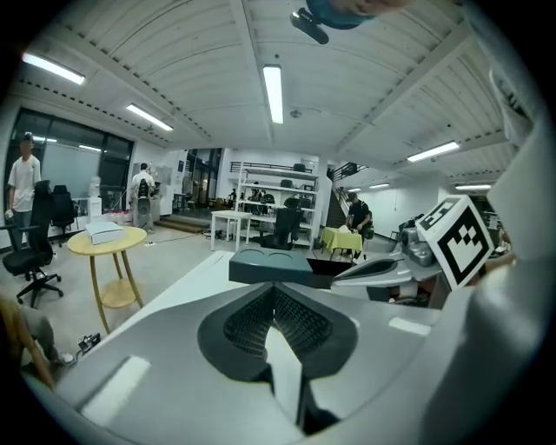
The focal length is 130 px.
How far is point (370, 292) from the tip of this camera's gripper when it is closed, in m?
0.108

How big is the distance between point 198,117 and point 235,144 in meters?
1.369

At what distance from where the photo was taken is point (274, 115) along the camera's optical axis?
188.3cm

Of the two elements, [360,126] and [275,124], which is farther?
[275,124]

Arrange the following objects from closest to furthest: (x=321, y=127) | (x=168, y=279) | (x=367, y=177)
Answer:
(x=168, y=279) < (x=321, y=127) < (x=367, y=177)

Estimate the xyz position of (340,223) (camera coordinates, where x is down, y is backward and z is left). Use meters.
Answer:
(0.168, -5.499, -2.994)

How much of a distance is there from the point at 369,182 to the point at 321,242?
3767 millimetres

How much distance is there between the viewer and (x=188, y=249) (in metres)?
2.272

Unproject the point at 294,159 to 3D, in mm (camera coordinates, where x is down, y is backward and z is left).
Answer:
(-2557, -5193, -835)

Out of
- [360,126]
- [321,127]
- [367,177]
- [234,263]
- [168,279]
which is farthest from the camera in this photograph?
[367,177]

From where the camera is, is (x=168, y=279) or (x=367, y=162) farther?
(x=367, y=162)

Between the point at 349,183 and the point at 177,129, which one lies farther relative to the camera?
the point at 349,183

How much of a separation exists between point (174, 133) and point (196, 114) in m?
1.568

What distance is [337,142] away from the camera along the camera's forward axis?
3.072m

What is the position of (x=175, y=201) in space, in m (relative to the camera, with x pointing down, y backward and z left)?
(-0.750, -4.455, 3.935)

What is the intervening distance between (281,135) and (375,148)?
8.584 ft

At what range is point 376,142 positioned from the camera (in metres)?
2.471

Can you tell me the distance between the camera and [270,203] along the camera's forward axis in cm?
315.2

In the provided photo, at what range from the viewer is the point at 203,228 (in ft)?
11.665

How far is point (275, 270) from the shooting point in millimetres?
364

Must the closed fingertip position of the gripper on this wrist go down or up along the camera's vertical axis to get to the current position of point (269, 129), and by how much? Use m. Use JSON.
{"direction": "up", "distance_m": 2.168}

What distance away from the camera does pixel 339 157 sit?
11.261 feet

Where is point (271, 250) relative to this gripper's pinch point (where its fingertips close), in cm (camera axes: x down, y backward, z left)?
(6.4, -38.0, 1.9)

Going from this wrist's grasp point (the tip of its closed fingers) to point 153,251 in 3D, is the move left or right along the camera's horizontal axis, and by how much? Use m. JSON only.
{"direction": "left", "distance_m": 2.207}

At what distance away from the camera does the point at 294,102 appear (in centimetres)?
187.7

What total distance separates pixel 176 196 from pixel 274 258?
5736 mm

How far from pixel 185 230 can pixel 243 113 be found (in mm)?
3343
